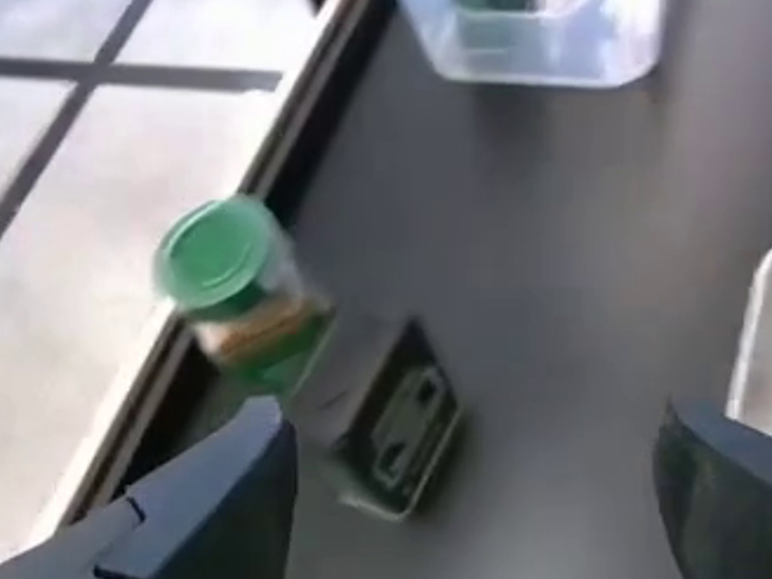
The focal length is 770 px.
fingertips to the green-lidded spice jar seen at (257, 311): 0.167 meters
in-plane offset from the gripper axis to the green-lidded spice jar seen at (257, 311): left by 0.061 meters and down by 0.037 meters
